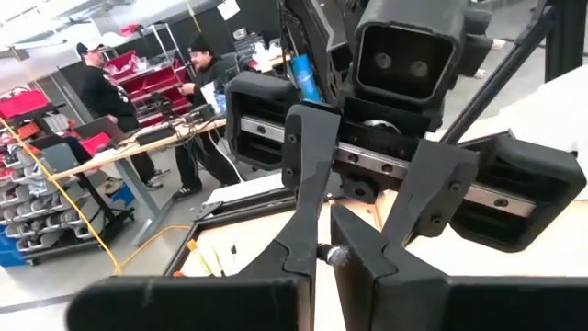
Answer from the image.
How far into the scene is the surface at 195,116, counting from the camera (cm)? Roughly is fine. Close to 212 cm.
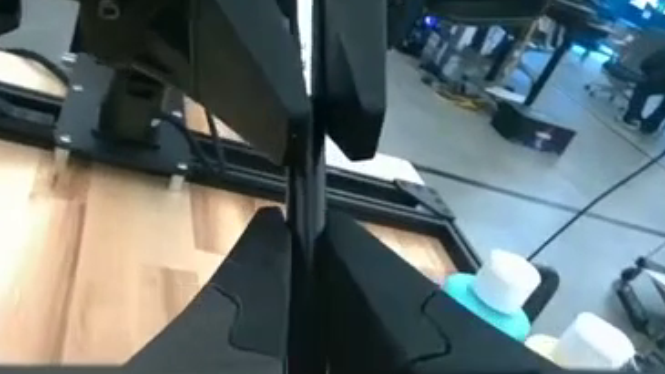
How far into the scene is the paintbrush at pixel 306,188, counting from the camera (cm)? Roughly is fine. Close to 9 cm.
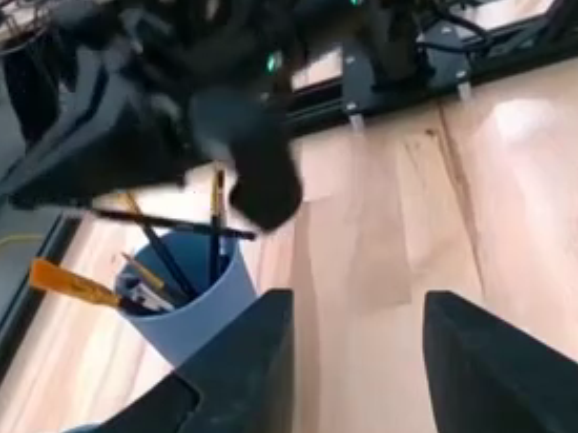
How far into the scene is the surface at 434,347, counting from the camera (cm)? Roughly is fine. Close to 10 cm.
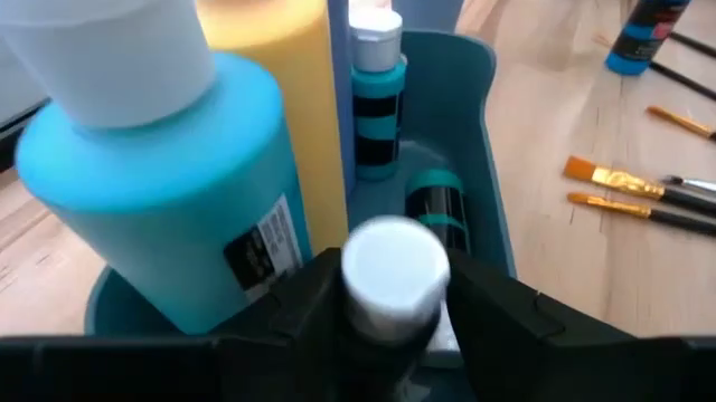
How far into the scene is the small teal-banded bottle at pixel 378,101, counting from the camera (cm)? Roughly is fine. Close to 20 cm.
